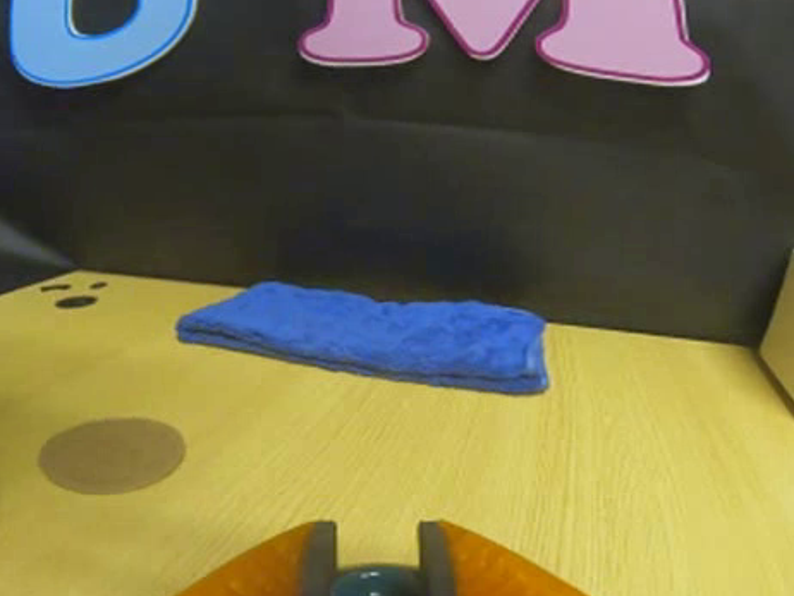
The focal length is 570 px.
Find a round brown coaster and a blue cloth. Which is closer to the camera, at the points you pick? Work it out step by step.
Round brown coaster: pixel (107, 456), depth ≈ 33.4 cm
Blue cloth: pixel (435, 344), depth ≈ 49.7 cm
Comparison: 33.4 < 49.7
Closer to the camera: round brown coaster
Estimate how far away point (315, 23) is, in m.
0.451
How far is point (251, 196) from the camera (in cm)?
60.4
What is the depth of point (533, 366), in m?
0.458
